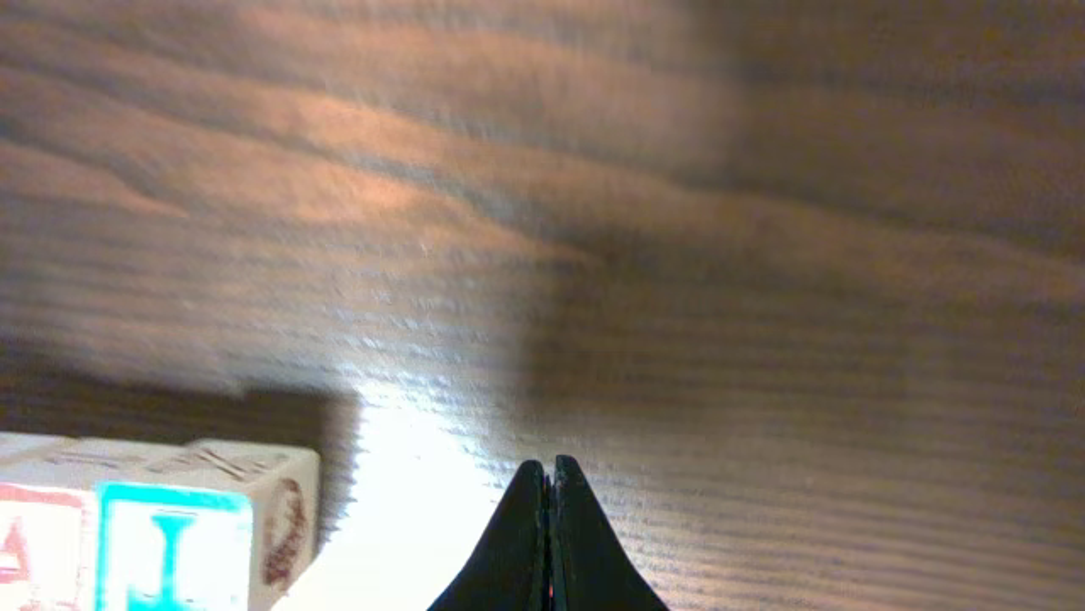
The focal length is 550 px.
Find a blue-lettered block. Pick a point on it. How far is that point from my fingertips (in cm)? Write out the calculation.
Where the fingertips would meet: pixel (536, 505), depth ≈ 9.5 cm
Blue-lettered block: pixel (175, 549), depth ≈ 9.0 cm
Ahead = object depth - fingertip depth = 9.0 - 9.5 = -0.5 cm
Right of the fingertips ≈ -5.9 cm
Down from the fingertips ≈ 0.6 cm
Total distance = √(ahead² + right² + down²) = √((-0.5)² + (-5.9)² + 0.6²) = 6.0 cm
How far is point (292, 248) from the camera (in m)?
0.131
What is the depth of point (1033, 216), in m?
0.124
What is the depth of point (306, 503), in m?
0.124
